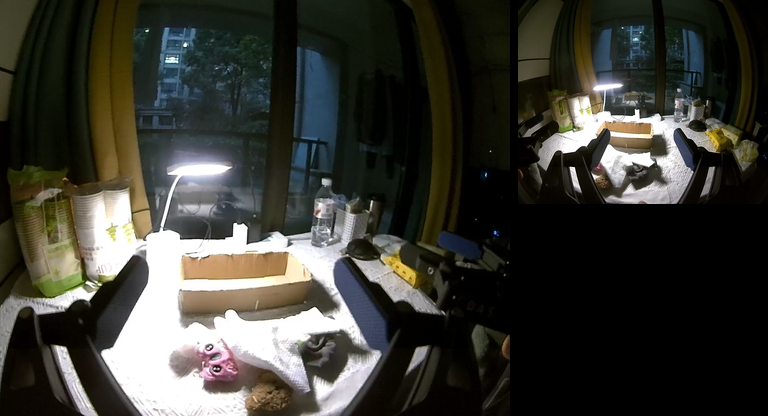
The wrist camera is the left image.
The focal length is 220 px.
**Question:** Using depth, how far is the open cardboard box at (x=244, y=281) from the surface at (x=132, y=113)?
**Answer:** 51.4 centimeters.

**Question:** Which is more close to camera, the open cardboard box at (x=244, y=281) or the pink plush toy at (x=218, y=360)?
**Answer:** The pink plush toy.

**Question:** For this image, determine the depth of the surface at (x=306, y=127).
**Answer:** 82.3 centimeters.

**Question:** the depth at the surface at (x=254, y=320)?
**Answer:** 39.2 centimeters.

